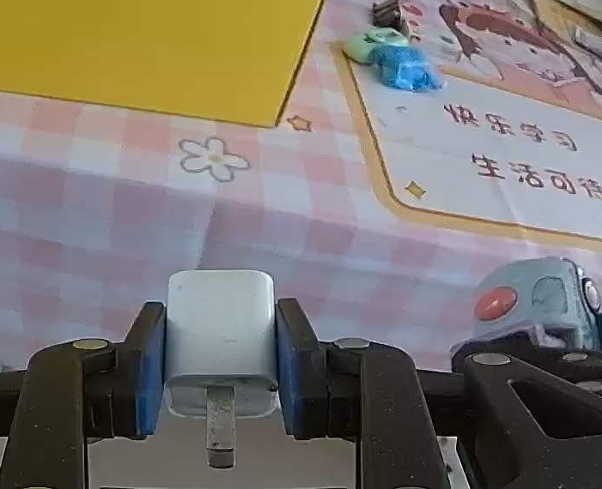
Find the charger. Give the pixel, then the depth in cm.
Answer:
<221, 341>, 13 centimetres
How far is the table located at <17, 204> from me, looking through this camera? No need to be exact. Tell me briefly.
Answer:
Roughly 32 centimetres from the viewpoint.
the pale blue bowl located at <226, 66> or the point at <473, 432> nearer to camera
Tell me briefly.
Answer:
I don't see the pale blue bowl anywhere in the frame.
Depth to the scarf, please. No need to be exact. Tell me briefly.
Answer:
The camera can't see the scarf from here.
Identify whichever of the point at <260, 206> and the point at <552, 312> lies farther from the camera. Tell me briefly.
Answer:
It's the point at <260, 206>.
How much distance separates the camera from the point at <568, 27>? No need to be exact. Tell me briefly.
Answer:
That's 77 centimetres.
